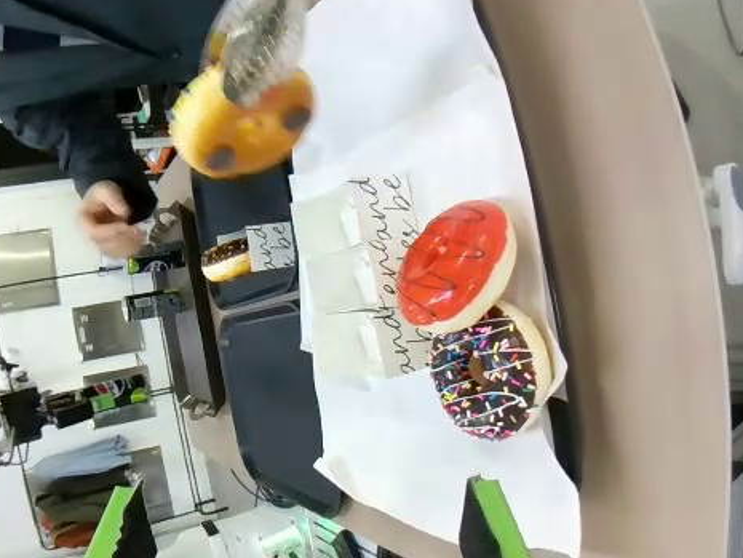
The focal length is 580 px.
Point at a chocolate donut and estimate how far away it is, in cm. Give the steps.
Pixel: (491, 371)
Edges: (469, 328), (522, 427)
Size in the image = sqrt((522 - 469)^2 + (427 - 328)^2) = 112 px
Actual size ≈ 7.0 cm
Depth = focal length * actual size / size in the image = 580 * 7.0 / 112 = 36.2 cm
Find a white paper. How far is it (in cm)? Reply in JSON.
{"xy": [400, 59], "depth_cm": 40.1}
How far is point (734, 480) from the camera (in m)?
0.26
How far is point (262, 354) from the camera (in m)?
0.80
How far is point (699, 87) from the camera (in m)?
0.91
